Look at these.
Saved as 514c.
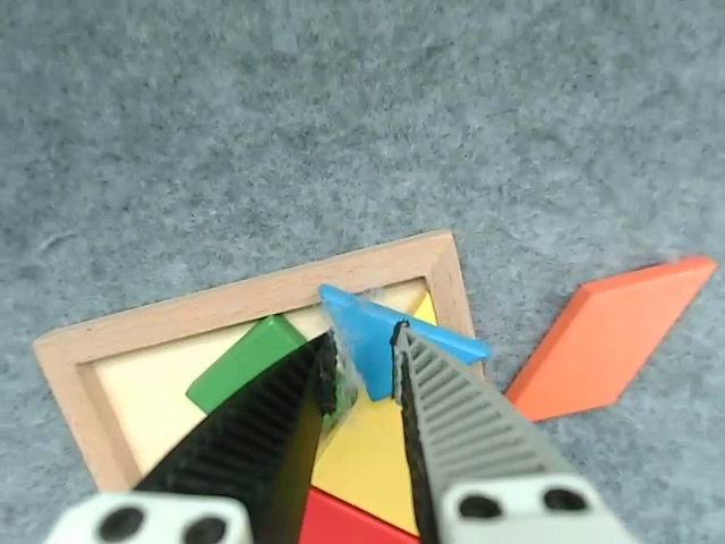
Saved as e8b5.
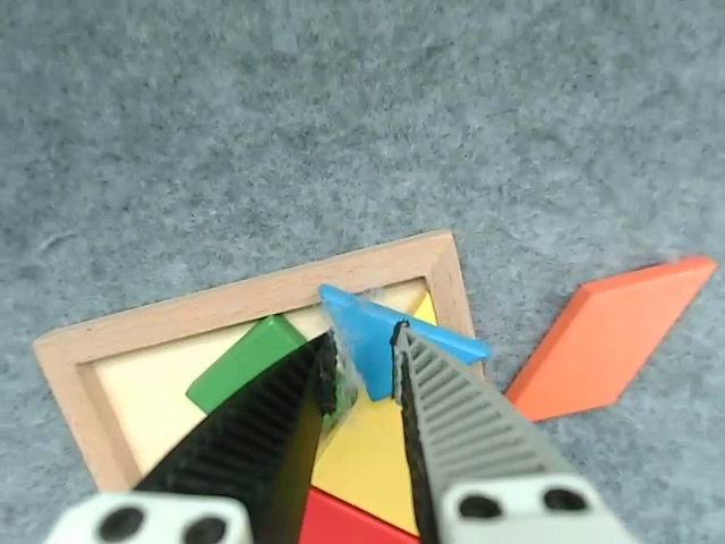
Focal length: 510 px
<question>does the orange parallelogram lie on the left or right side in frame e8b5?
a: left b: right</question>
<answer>b</answer>
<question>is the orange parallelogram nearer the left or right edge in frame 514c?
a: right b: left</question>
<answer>a</answer>
